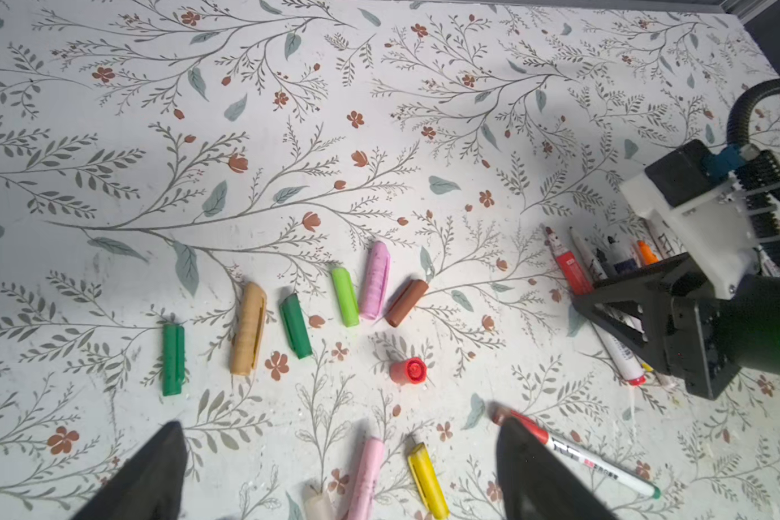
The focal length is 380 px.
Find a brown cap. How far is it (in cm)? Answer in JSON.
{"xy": [416, 287], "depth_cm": 30.0}
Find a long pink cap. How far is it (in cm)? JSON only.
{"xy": [359, 511], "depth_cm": 23.2}
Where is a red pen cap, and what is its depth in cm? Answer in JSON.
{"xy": [408, 372], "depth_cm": 25.8}
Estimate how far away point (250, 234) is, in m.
0.293
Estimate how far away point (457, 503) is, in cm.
26.2
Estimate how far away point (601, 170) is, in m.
0.414
